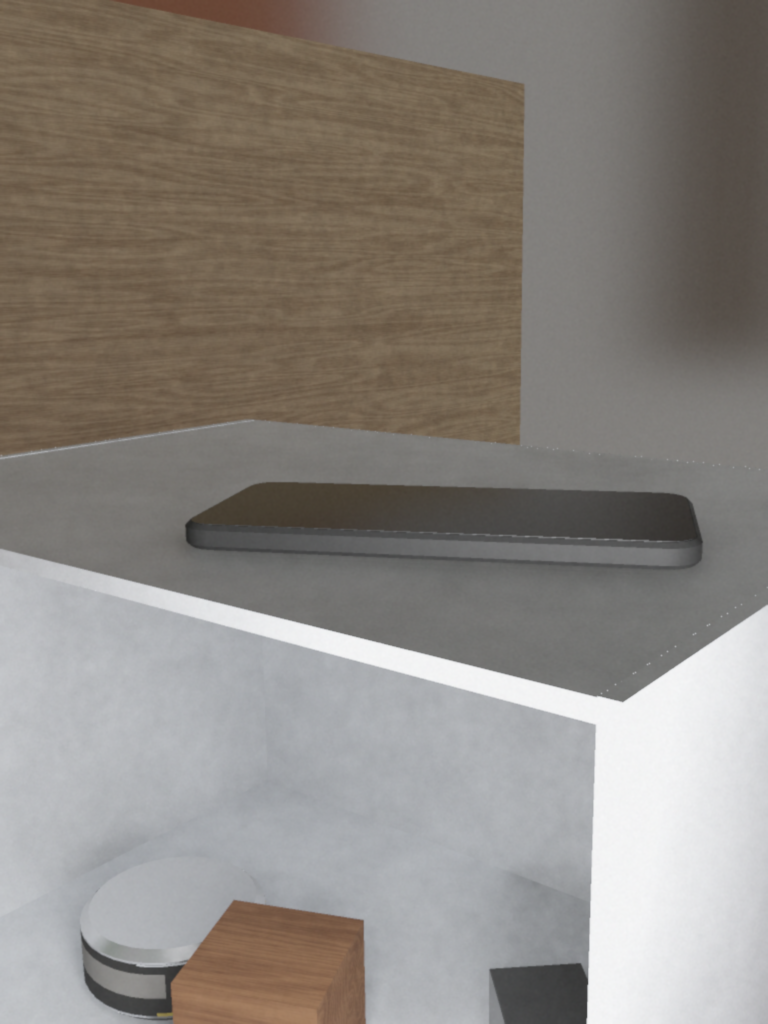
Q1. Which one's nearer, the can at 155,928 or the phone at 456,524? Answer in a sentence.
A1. Measured from the camera, the closer of the can at 155,928 and the phone at 456,524 is the phone.

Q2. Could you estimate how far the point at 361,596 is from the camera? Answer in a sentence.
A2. The range from the camera to the point at 361,596 is 28.6 centimeters.

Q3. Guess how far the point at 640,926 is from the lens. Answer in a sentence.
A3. The camera's distance to the point at 640,926 comes out to 23.2 centimeters.

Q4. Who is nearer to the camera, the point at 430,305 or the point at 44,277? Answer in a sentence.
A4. In the comparison between the point at 430,305 and the point at 44,277, the closer to the camera is the point at 44,277.

